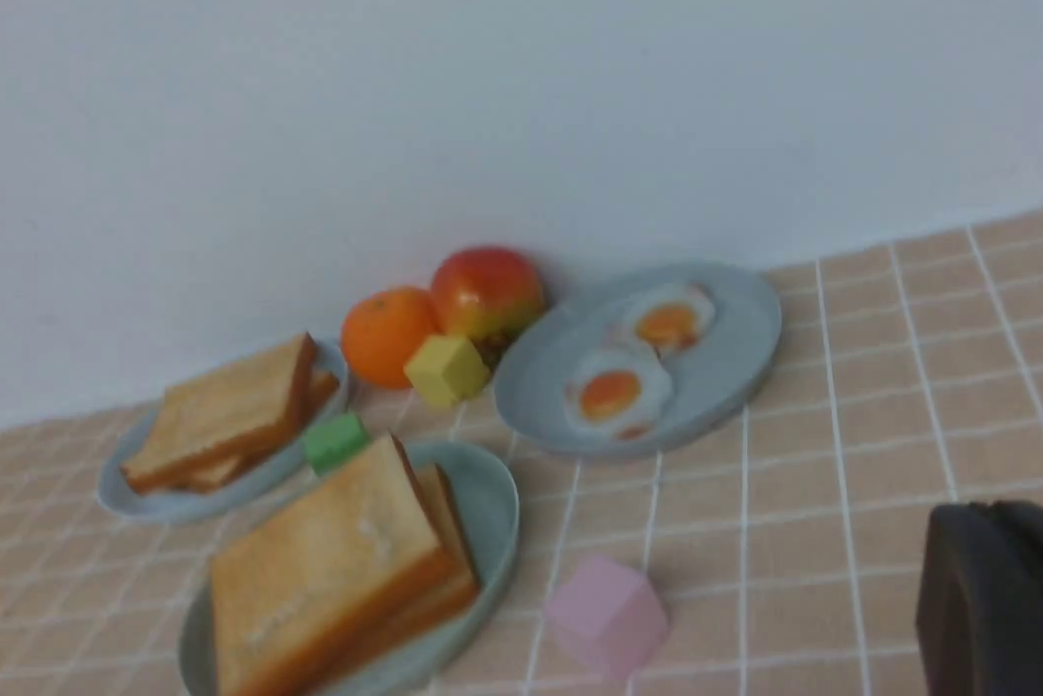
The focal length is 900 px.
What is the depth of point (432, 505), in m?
0.489
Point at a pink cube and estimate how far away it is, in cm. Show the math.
Position in the image: (602, 613)
Endpoints: (566, 582), (653, 652)
Apparent span = √((653 - 566)² + (652 - 582)²) = 112 px
Physical span ≈ 4.7 cm
Depth = focal length · physical span / apparent span = 900 · 4.7 / 112 = 37.8 cm
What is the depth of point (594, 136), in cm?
57.9
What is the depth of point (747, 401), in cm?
50.9
